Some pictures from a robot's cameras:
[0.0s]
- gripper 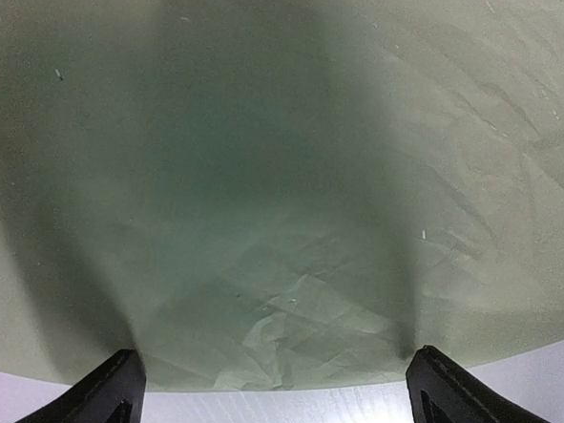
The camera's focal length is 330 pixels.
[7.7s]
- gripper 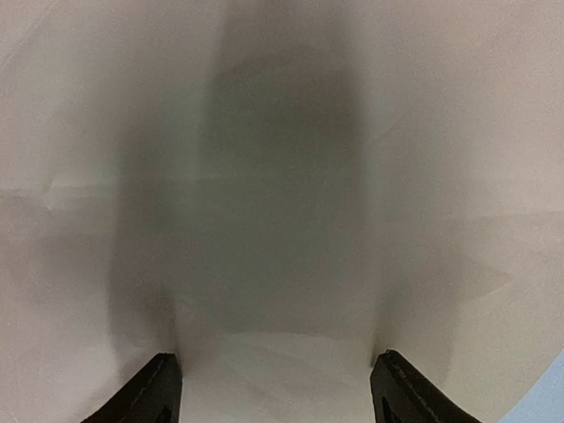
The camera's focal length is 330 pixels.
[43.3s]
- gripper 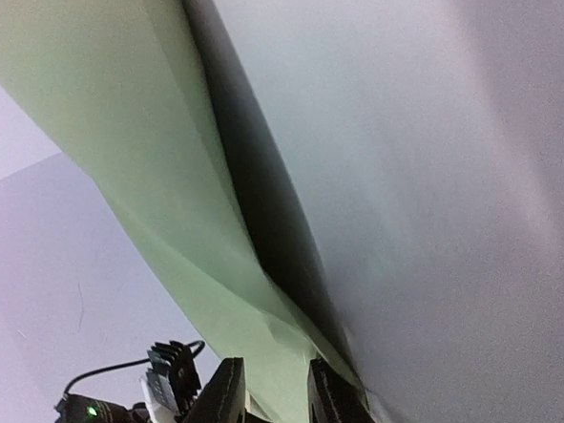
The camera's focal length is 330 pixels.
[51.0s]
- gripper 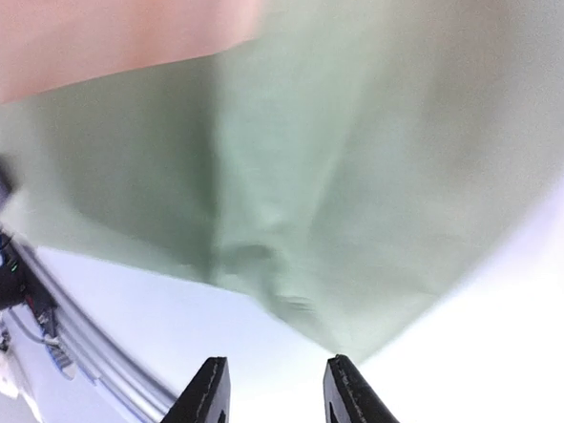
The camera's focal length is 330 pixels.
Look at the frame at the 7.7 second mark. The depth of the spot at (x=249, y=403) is 10.9 cm.
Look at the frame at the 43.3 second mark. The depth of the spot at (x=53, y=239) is 65.7 cm.
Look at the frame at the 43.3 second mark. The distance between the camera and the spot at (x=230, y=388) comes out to 7.8 cm.
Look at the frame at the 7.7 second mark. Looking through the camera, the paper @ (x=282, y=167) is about 10.2 cm away.
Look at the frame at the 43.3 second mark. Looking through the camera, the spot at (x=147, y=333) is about 68.2 cm away.
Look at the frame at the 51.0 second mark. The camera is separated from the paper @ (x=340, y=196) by 17.5 cm.
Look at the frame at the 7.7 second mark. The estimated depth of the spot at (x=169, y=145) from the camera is 10.1 cm.
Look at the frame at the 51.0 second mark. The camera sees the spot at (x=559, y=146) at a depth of 11.9 cm.
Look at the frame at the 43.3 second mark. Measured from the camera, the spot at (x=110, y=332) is 65.4 cm away.
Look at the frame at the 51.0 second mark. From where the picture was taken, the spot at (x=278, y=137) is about 18.5 cm away.
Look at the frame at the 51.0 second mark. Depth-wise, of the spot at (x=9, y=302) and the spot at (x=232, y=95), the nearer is the spot at (x=232, y=95).
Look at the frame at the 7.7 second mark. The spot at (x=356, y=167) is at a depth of 10.2 cm.
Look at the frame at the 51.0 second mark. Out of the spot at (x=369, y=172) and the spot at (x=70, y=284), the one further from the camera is the spot at (x=70, y=284).
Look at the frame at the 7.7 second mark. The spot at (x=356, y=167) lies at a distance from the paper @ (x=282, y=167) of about 2.3 cm.
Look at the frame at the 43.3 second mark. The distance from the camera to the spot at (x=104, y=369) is 62.7 cm.
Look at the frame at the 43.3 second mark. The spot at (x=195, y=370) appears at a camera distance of 24.0 cm.
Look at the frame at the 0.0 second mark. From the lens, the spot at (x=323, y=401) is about 10.8 cm away.
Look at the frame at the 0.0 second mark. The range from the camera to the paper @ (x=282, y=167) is 8.9 cm.
